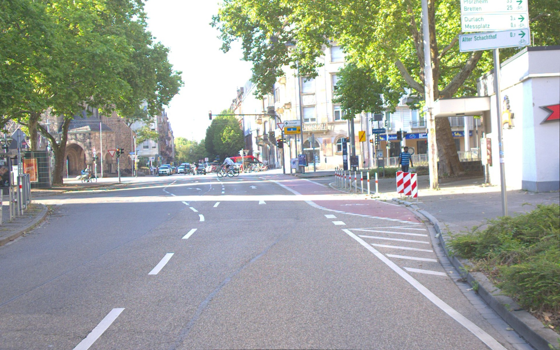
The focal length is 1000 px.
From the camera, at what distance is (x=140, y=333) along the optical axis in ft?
29.6

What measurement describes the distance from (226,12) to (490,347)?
4098 centimetres

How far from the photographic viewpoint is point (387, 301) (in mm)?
10771

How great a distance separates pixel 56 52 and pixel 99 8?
800 centimetres

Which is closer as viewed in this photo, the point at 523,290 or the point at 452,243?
the point at 523,290

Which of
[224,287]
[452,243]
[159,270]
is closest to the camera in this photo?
[224,287]

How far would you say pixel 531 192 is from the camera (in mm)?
32506

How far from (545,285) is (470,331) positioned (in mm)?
780

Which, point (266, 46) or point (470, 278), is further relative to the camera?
point (266, 46)

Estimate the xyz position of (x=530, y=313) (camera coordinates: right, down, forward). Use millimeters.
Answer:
(2260, 1265, 8950)

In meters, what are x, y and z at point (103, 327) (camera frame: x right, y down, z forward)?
(-1.64, 1.46, 9.40)

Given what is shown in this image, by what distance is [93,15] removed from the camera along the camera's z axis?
2551 inches

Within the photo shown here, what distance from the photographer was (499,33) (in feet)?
46.4

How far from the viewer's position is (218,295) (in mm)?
11312

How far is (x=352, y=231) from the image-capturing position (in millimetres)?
20621

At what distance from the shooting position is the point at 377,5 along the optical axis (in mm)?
37861

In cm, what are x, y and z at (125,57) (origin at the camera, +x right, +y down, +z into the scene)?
(-975, -725, 6370)

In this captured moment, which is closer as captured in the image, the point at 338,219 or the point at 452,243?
the point at 452,243

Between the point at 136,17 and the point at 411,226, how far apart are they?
58.8m

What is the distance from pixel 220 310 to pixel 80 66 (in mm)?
56085

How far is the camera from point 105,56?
6322 cm

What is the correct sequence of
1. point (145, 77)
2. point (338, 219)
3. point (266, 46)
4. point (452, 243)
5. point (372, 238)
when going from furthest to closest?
point (145, 77) → point (266, 46) → point (338, 219) → point (372, 238) → point (452, 243)

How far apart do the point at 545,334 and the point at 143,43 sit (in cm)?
7138
